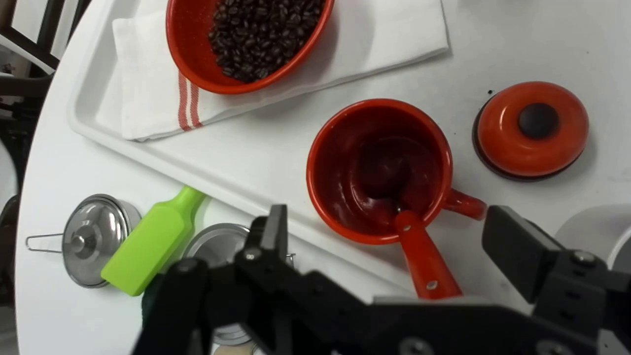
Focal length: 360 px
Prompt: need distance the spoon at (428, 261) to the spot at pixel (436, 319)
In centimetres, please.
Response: 7.1 cm.

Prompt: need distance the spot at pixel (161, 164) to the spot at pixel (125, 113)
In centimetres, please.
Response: 8.9 cm.

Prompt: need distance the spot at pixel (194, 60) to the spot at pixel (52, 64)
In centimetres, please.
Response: 84.2 cm.

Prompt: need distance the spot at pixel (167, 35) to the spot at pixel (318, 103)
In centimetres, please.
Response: 14.9 cm.

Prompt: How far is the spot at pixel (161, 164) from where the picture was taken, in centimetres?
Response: 36.0 cm.

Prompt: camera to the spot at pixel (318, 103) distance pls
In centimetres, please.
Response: 32.8 cm.

